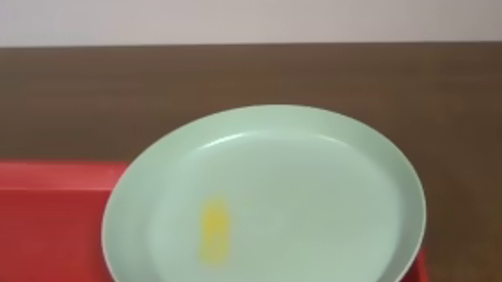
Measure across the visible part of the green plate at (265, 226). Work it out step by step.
True size: about 18.3 cm
Edge pixels: (103, 225), (423, 225)
Apparent size = 423 - 103 = 320 px
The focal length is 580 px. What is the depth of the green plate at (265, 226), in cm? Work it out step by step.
Distance = focal length * true size / apparent size = 580 * 18.3 / 320 = 33.2 cm
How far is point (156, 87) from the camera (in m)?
0.540
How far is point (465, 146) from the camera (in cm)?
44.2
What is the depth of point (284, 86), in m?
0.538
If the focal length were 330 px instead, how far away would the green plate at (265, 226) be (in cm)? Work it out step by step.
Distance = focal length * true size / apparent size = 330 * 18.3 / 320 = 18.9 cm
